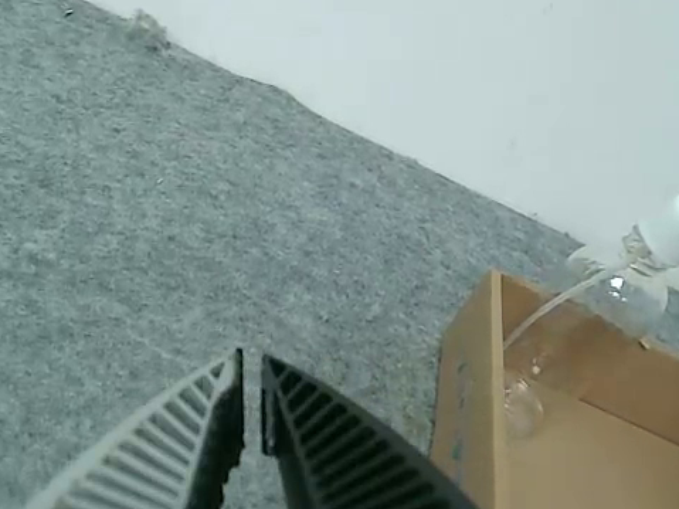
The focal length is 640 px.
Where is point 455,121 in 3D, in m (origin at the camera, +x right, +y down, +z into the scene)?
(0.094, -0.108, 0.527)

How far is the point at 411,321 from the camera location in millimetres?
404

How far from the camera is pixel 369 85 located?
0.518 metres

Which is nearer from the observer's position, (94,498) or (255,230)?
(94,498)

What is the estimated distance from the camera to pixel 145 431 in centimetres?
10.4

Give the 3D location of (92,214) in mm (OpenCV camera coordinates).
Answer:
(-134, -22, 345)

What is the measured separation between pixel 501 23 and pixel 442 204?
13.7 cm

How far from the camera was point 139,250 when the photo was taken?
13.50 inches

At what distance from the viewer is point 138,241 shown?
0.346 m

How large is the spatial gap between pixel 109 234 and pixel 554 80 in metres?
0.342

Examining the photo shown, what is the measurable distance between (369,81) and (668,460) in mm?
336

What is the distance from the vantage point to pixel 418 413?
35.7cm

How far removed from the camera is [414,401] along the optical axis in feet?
1.184

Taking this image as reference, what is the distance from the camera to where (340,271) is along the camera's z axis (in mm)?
406

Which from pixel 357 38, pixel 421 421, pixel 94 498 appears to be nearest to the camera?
pixel 94 498

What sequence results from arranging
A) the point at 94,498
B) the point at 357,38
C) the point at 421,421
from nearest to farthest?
the point at 94,498, the point at 421,421, the point at 357,38

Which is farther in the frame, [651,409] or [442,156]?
[442,156]

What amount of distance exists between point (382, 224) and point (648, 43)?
0.222 metres

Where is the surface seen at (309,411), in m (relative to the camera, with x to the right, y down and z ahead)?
(-0.005, 0.028, 0.114)

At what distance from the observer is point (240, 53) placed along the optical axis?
1.693 feet

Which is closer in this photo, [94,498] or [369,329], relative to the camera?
[94,498]

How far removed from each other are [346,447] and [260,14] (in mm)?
449

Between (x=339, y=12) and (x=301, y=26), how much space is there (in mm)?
32
